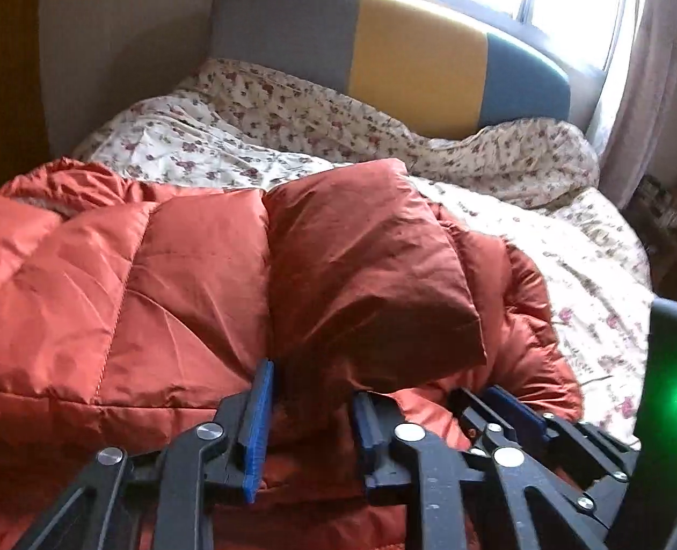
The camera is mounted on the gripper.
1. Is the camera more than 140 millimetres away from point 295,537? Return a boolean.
false
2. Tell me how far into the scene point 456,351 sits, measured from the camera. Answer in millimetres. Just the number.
93
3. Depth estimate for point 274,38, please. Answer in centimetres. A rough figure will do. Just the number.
68
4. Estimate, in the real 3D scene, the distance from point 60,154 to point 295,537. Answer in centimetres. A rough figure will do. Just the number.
178
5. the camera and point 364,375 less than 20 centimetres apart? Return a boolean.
true
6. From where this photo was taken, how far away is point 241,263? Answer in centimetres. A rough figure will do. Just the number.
14
